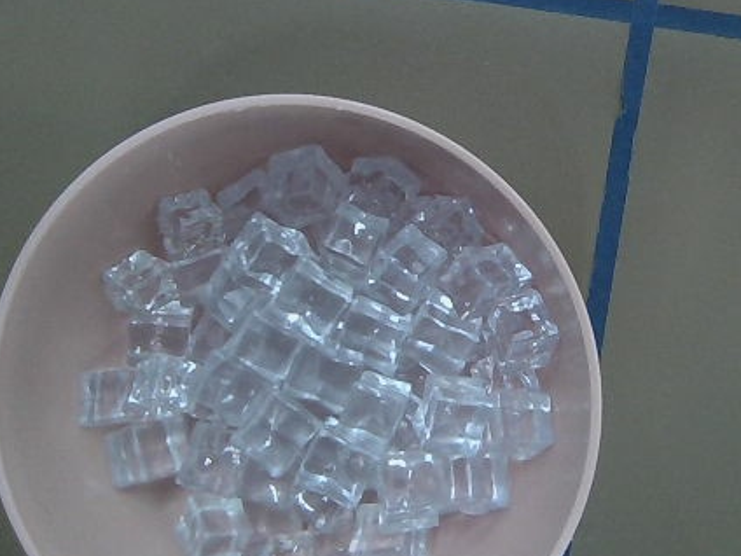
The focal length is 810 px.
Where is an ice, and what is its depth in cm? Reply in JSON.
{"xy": [147, 451], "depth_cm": 30.8}
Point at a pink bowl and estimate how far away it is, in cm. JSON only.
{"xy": [96, 539], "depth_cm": 29.1}
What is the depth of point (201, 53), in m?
0.354
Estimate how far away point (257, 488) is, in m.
0.309
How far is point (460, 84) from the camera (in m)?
0.352
